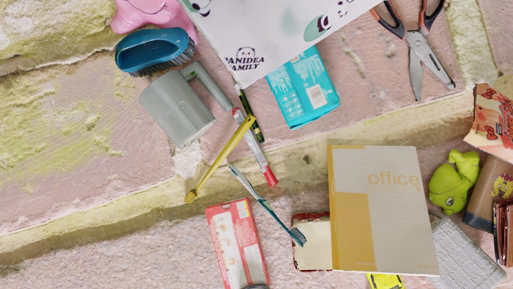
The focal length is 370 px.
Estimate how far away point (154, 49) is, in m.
0.56
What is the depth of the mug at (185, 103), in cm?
60.6
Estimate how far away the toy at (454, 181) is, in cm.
58.7
